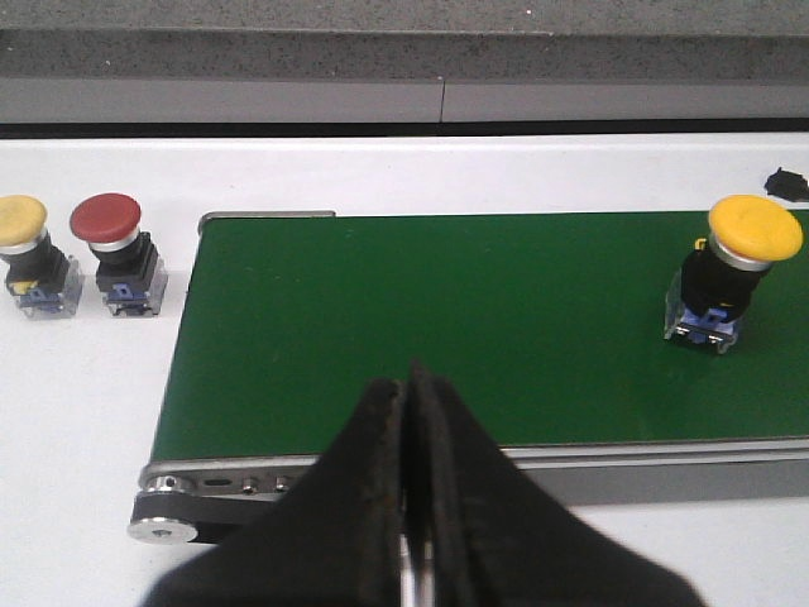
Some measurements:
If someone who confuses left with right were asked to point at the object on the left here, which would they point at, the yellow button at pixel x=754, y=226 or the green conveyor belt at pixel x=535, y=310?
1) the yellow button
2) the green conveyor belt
1
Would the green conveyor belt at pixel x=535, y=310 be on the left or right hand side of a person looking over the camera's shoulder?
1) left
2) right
2
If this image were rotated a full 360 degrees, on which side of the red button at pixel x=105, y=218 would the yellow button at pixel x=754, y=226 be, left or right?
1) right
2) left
1
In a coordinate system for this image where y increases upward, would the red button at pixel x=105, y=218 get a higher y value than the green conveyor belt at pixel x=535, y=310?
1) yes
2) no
1
